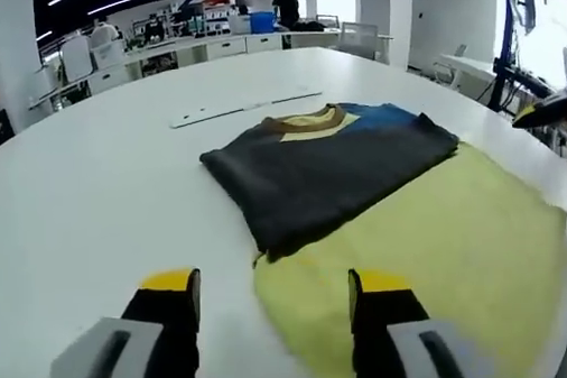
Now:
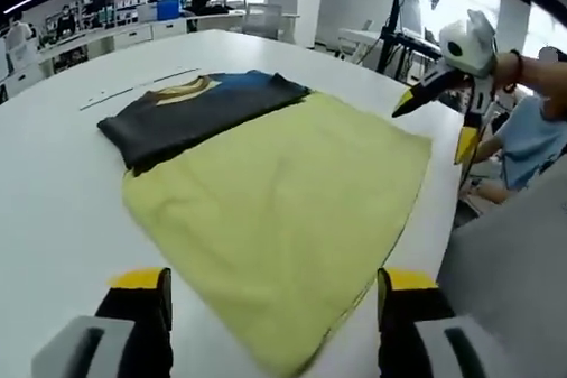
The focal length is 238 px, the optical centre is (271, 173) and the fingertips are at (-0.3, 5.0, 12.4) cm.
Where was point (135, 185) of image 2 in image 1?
[277, 282]
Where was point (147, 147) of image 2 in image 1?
[291, 218]
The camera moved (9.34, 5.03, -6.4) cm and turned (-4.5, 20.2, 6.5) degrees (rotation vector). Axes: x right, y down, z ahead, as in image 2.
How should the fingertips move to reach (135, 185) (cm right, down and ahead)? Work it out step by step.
Match in image 1: (277, 282)
Lens distortion: significant, but it mostly cancels in the depth
Corrected for the turn = (277, 282) rotated by (4.5, -20.2, -6.5) degrees = (203, 268)
Shift in y = 268 - 185 = 83 px
Pixels from centre = 268 - 173 = 95 px
Depth = (focal length * move down - pixels from centre * move ahead) / shift = (238 * 5.03 - 95 * (-6.4)) / 83 = (1197.14 - (-608)) / 83 = 1805.14 / 83 = 21.7 cm
Right of the camera ~ -14.2 cm
Down from the camera ~ 1.3 cm
From the fingertips = (right, down, depth) - fingertips = (-14.2, 1.3, 21.7) - (-0.3, 5.0, 12.4) = (-13.9, -3.7, 9.3) cm
Between the fingers? no
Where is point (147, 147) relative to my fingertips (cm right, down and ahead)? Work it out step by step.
Match in image 1: (291, 218)
Lens distortion: too large to triangulate
Depth by eye ~ 24.5 cm
Right of the camera ~ -14.3 cm
Down from the camera ~ -3.0 cm
From the fingertips = (right, down, depth) - fingertips = (-14.3, -3.0, 24.5) - (-0.3, 5.0, 12.4) = (-14.0, -8.0, 12.1) cm
Between the fingers? no
